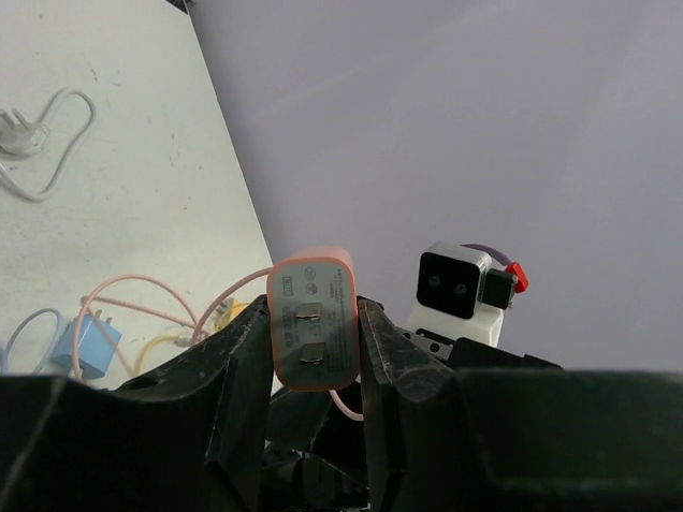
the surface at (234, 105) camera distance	794 millimetres.
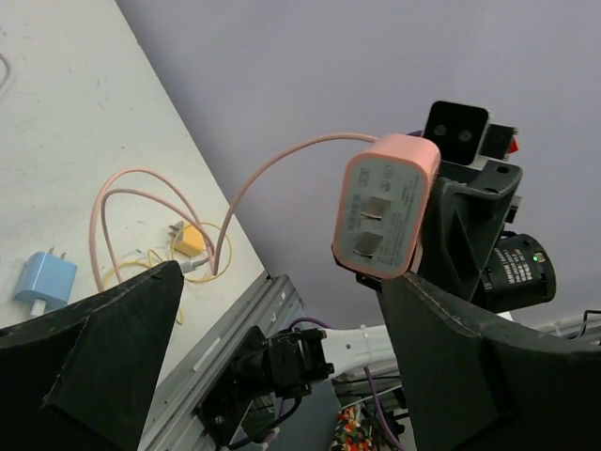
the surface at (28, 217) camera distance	384 millimetres.
